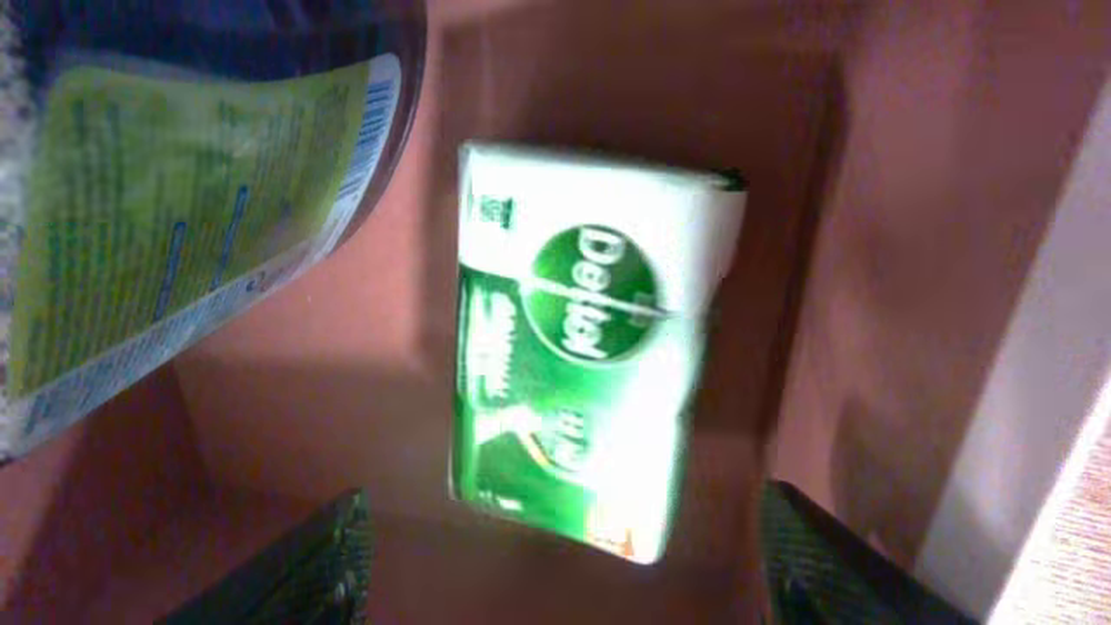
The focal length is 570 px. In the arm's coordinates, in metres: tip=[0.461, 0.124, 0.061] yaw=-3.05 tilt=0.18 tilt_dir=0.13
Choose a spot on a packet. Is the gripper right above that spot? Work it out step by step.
Packet: at (582, 349)
Spot straight below the gripper: (578, 401)
Gap right in the image ≈ 0.001 m
Gap up in the image ≈ 0.013 m
Image right, in the arm's axes = (cos(yaw), sin(yaw)) = (cos(-3.05), sin(-3.05)) = (-0.996, -0.091)
Image up, in the arm's axes = (-sin(yaw), cos(yaw)) = (0.091, -0.996)
Move = gap right × image right + gap up × image up = 0.001 × (-0.996, -0.091) + 0.013 × (0.091, -0.996) = (0.000, -0.013) m
Goal = tip + move = (0.461, 0.124) + (0.000, -0.013) = (0.461, 0.111) m
Distance to move = √(0.000² + (-0.013)²) = 0.013 m
Lined up (within 0.02 m)? 0.013 < 0.02, so yes
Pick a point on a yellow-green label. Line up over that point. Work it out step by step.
Yellow-green label: at (176, 193)
Spot straight below the gripper: (578, 401)
Gap right in the image ≈ -0.049 m
Gap up in the image ≈ 0.055 m
Image right, in the arm's axes = (cos(yaw), sin(yaw)) = (cos(-3.05), sin(-3.05)) = (-0.996, -0.091)
Image up, in the arm's axes = (-sin(yaw), cos(yaw)) = (0.091, -0.996)
Move = gap right × image right + gap up × image up = -0.049 × (-0.996, -0.091) + 0.055 × (0.091, -0.996) = (0.054, -0.050) m
Goal = tip + move = (0.461, 0.124) + (0.054, -0.050) = (0.515, 0.074) m
Distance to move = √(0.054² + (-0.050)²) = 0.074 m
Lined up already (within 0.02 m)? 0.074 ≥ 0.02, so no
